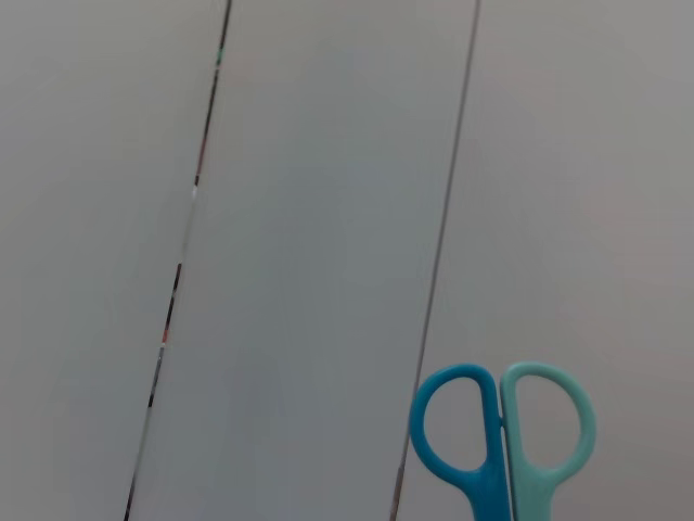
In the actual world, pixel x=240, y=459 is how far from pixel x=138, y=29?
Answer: about 46.7 centimeters
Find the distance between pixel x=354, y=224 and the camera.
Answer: about 56.6 centimeters
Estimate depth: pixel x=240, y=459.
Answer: about 63.0 centimeters
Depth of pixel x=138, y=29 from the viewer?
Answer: about 71.9 centimeters
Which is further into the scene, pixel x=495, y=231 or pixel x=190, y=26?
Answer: pixel x=190, y=26
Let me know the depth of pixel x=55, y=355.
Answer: about 70.3 centimeters
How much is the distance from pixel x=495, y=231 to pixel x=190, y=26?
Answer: about 48.0 centimeters
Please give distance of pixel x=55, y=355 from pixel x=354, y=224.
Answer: about 36.9 centimeters
